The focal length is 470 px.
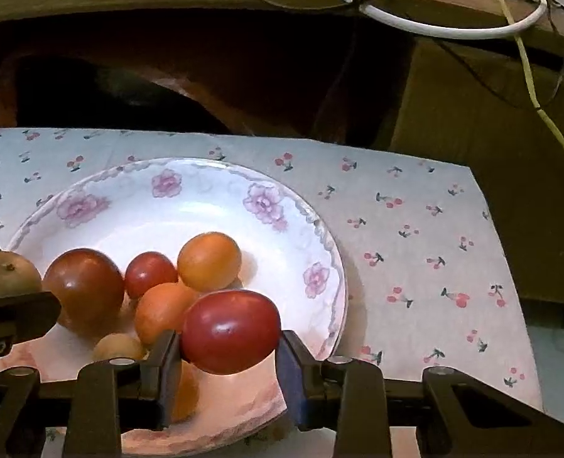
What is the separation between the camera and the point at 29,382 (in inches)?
3.02

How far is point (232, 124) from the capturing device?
37.7 cm

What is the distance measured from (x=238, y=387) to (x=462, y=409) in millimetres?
140

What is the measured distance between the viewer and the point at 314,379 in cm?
10.0

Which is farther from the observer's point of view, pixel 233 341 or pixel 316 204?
pixel 316 204

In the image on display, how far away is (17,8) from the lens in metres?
0.261

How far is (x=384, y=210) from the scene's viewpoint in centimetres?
30.6

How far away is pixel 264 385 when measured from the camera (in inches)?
7.94

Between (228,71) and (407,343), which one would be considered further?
(228,71)

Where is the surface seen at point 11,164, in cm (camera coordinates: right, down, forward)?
(-21.2, -5.1, 31.9)

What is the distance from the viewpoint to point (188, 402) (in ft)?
0.594

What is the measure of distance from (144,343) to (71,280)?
45mm

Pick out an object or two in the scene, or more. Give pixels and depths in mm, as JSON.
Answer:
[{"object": "cherry-print cloth", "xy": [415, 239], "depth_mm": 290}, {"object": "red tomato-like fruit", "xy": [230, 332], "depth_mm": 131}]

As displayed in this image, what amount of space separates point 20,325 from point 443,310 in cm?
21.4

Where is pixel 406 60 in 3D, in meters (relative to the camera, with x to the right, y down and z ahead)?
(0.093, -0.122, 0.317)

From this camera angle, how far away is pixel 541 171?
33.9 centimetres

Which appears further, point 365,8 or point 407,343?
point 365,8

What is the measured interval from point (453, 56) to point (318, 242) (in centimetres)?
17.4
